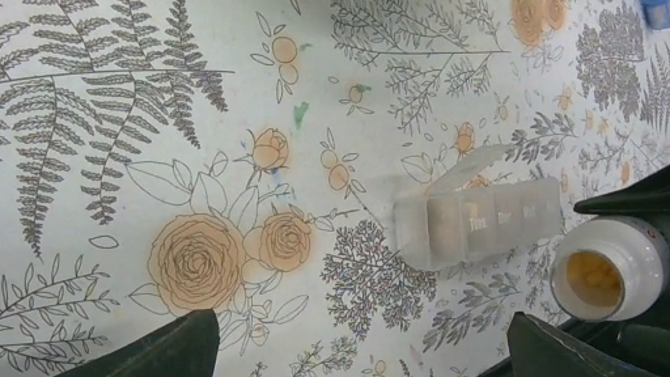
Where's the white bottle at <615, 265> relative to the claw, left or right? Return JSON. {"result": "right"}
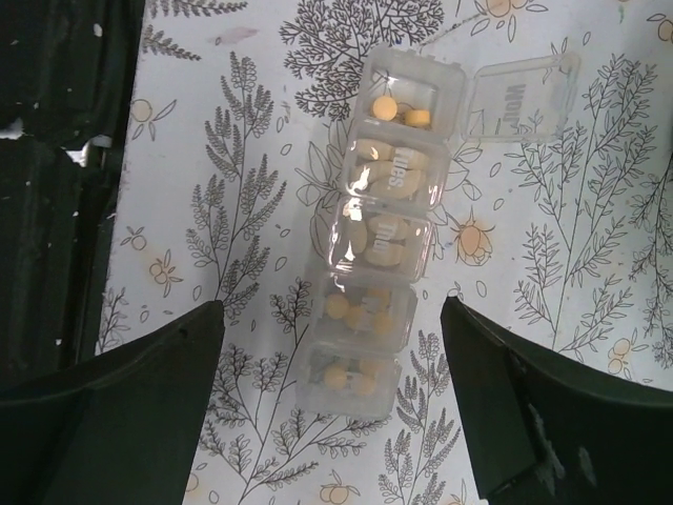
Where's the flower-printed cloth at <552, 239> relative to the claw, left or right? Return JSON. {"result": "right"}
